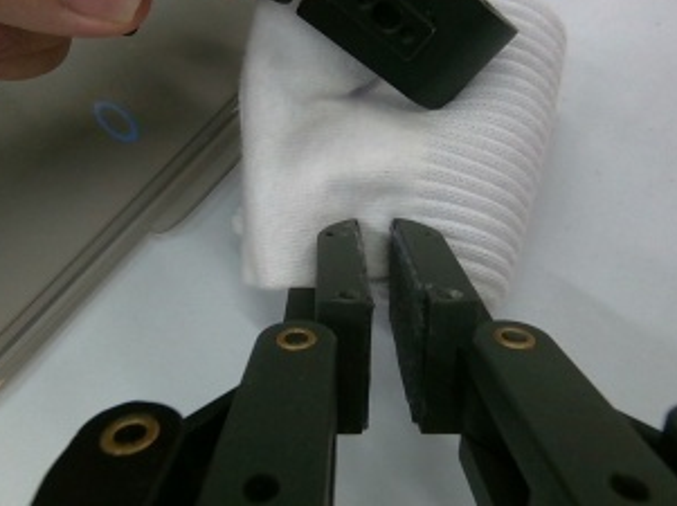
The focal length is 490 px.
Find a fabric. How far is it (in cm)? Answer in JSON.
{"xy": [367, 158], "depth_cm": 9.9}
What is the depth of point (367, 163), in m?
0.099
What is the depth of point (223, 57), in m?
0.180
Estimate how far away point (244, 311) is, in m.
0.133
